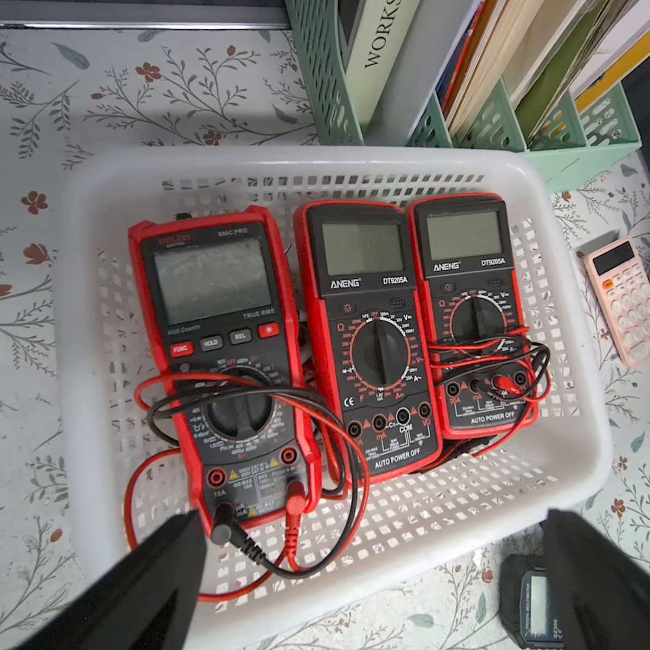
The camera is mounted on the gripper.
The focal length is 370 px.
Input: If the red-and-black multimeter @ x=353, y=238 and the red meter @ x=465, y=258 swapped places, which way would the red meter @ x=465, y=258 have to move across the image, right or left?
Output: left
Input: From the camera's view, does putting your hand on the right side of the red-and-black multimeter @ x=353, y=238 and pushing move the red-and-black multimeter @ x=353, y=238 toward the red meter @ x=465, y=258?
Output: no
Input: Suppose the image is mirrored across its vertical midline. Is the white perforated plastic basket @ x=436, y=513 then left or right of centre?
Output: left
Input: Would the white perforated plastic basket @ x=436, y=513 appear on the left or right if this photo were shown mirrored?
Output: left
